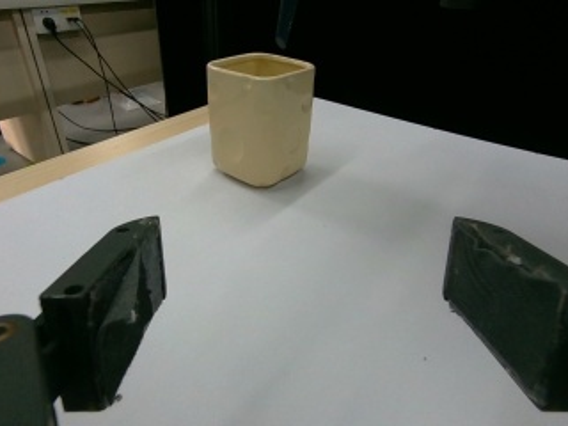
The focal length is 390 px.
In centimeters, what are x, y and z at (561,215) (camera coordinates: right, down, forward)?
(27.4, 0.3, 38.4)

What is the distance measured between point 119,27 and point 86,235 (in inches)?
61.09

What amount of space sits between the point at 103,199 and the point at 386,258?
261 mm

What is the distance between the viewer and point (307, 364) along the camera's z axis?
0.226 metres

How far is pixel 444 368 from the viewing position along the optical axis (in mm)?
230

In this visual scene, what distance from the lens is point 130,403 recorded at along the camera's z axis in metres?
0.201

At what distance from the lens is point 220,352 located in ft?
0.753

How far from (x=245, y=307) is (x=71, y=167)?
11.71 inches

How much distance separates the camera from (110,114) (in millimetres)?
1771

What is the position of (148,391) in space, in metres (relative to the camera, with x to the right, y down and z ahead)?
(-0.074, 0.097, 0.207)

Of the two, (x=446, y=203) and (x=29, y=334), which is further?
(x=446, y=203)

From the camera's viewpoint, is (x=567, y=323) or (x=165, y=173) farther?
(x=165, y=173)

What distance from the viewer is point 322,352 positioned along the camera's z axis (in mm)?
234

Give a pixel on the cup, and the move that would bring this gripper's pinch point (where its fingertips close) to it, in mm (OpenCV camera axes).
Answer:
(260, 118), offset (-29, -92, 229)

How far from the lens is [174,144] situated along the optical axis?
1.522ft

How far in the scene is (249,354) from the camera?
0.230 m

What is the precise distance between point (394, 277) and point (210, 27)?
1.039m

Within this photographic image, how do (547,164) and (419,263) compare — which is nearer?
(419,263)
